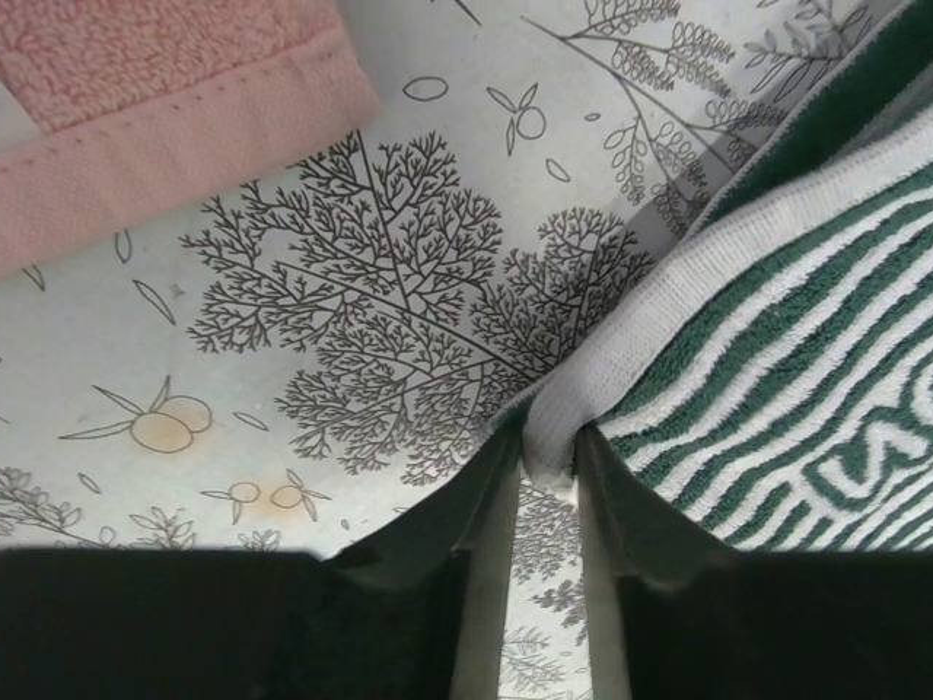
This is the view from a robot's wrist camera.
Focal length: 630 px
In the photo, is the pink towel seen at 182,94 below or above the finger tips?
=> Above.
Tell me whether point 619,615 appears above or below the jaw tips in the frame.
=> Below.
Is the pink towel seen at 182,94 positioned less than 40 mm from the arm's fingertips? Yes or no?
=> No.
